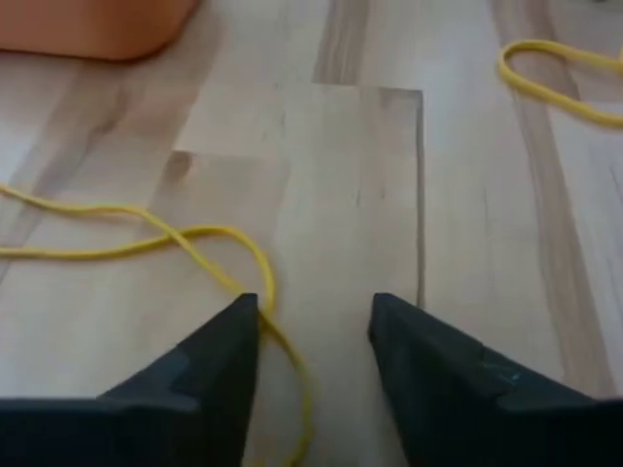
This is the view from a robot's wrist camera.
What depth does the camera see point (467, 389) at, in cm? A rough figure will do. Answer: approx. 6 cm
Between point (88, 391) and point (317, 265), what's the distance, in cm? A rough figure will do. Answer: approx. 7 cm
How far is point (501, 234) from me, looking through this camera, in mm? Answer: approx. 124 mm
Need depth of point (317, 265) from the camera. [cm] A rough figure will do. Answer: approx. 12 cm
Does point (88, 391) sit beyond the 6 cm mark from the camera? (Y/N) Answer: Y
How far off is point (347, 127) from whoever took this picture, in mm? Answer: approx. 149 mm
